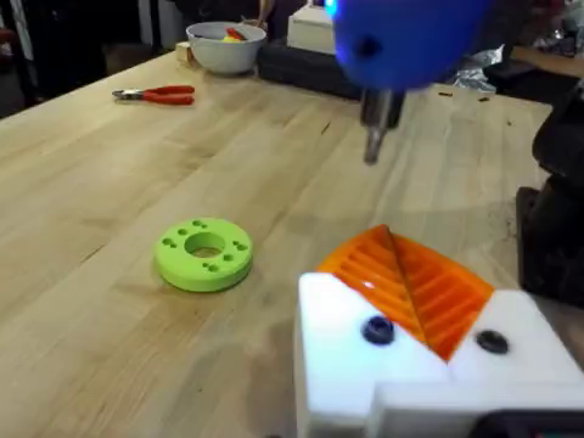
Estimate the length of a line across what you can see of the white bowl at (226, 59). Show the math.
True span ≈ 12.6 cm
Edge pixels: (191, 48), (259, 48)
Span in the image = 259 - 191 = 68 px
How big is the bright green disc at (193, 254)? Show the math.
True span ≈ 8.6 cm
Edge pixels: (155, 254), (251, 254)
Span in the image = 251 - 155 = 96 px
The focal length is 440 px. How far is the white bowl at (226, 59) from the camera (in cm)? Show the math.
Depth = focal length · true span / span in the image = 440 · 12.6 / 68 = 81.5 cm
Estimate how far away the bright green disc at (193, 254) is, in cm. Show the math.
Depth = focal length · true span / span in the image = 440 · 8.6 / 96 = 39.4 cm
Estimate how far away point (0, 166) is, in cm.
53.7
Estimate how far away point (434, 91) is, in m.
0.865
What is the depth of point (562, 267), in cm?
42.3
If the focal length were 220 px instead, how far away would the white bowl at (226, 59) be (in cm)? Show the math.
Depth = focal length · true span / span in the image = 220 · 12.6 / 68 = 40.8 cm
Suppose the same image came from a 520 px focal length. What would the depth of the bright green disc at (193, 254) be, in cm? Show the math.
Depth = focal length · true span / span in the image = 520 · 8.6 / 96 = 46.6 cm
